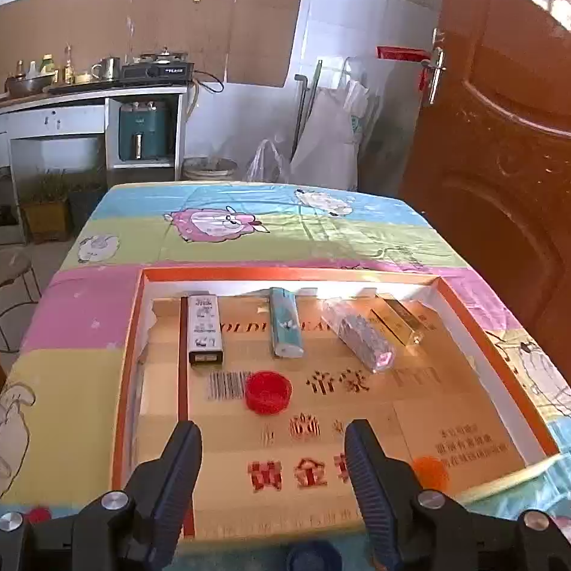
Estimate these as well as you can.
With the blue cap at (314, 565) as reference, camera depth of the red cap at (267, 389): farther.
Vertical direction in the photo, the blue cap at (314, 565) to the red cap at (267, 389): up.
